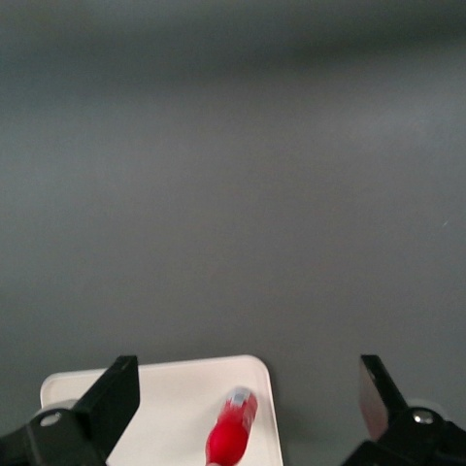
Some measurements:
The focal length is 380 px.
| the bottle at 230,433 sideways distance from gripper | left: 41 millimeters |
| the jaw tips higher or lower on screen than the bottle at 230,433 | higher |
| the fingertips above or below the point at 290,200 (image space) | below |
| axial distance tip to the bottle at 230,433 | 294 millimeters |
